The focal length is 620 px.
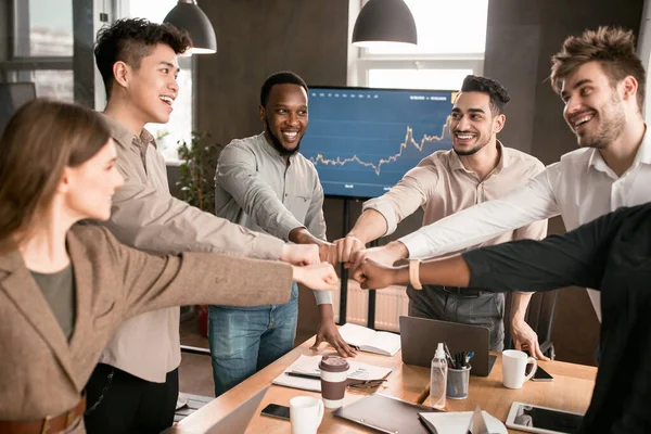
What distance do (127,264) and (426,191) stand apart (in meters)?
1.51

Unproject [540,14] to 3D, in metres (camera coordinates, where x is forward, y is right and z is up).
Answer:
(4.20, 1.46, 1.37)

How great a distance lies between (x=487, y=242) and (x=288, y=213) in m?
0.85

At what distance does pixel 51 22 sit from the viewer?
4605 millimetres

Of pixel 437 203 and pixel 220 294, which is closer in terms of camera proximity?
pixel 220 294

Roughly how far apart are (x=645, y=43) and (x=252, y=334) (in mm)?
2911

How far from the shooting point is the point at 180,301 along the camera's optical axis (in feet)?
5.11

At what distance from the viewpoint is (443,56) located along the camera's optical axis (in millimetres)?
4781

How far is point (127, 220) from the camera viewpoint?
1731 mm

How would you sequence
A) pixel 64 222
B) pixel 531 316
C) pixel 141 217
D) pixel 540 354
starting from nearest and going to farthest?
pixel 64 222, pixel 141 217, pixel 540 354, pixel 531 316

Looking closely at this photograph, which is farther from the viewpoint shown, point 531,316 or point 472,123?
point 531,316

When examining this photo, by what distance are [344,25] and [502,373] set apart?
3420 mm

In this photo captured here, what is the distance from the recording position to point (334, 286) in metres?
1.97

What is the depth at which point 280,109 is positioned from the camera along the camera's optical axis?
2.77m

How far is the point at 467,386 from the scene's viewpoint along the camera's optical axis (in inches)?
76.0

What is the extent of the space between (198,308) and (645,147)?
165 inches

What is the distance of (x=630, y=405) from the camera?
1319 mm

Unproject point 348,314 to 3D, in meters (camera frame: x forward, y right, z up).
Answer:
(4.95, 0.19, -0.78)

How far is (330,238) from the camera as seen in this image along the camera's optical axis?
496cm

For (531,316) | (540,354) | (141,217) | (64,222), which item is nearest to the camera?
(64,222)

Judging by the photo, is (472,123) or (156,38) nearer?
(156,38)

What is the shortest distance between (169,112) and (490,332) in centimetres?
151

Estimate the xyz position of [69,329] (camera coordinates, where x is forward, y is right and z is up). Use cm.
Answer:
(139, -57, -25)
